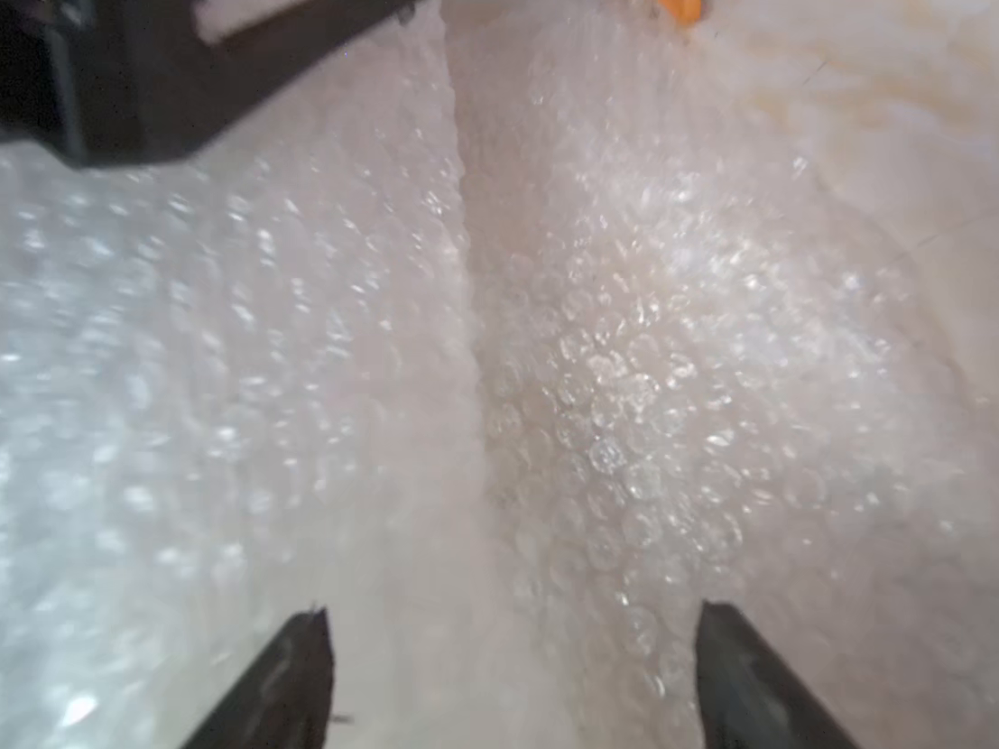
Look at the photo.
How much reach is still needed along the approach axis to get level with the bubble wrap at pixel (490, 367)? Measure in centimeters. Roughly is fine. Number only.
9
